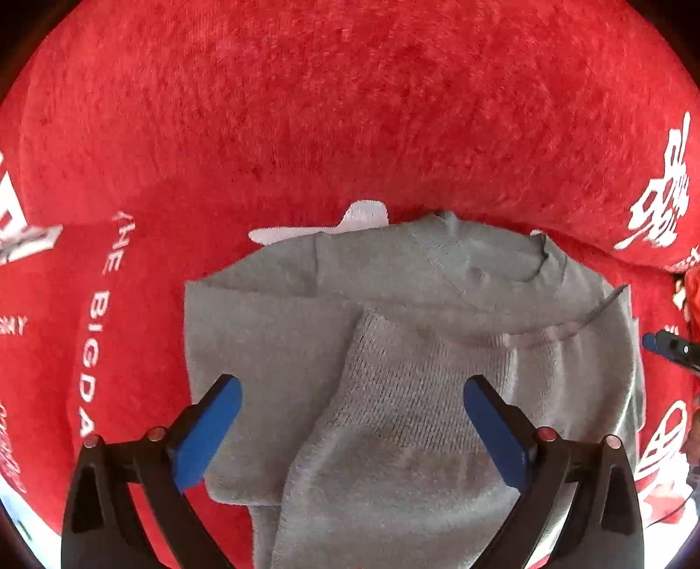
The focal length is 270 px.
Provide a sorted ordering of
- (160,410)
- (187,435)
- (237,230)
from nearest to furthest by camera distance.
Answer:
1. (187,435)
2. (160,410)
3. (237,230)

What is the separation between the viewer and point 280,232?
19.8cm

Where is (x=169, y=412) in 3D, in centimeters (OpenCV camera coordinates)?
(-12.6, 8.1, 14.3)

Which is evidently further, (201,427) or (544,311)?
(544,311)

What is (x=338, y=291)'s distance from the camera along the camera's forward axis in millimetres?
182

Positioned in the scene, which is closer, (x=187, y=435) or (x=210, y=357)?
(x=187, y=435)

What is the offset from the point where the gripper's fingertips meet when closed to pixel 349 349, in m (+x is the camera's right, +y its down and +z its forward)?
(-0.001, -0.002, 0.031)

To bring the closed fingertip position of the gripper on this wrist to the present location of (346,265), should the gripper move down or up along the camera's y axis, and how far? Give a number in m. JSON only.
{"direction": "up", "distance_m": 0.056}

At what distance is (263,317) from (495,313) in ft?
0.558

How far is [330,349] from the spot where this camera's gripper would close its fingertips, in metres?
0.038

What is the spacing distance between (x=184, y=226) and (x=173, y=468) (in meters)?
0.205

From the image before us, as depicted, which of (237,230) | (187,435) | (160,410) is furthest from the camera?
(237,230)

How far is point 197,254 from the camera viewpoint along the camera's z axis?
188mm

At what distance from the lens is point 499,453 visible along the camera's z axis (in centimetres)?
6.8

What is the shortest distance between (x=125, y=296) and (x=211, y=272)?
9.4cm

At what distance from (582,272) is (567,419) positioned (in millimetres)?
160

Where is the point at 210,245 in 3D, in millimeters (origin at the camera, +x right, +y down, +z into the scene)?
(-112, -39, 191)

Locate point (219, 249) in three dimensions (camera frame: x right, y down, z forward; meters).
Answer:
(-0.102, -0.036, 0.190)

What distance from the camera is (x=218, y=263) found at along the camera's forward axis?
0.612 ft

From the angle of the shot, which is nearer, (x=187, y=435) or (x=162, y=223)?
(x=187, y=435)

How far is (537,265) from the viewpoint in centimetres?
20.9

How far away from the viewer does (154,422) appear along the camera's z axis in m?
0.138

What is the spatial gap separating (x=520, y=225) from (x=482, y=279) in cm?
9.2

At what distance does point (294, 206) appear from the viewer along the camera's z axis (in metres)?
0.206

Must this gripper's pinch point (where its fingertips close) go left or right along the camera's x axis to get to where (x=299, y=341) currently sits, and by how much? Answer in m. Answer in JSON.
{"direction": "left", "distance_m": 0.032}

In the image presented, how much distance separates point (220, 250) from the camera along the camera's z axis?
0.624 feet

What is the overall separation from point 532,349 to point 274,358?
0.623ft
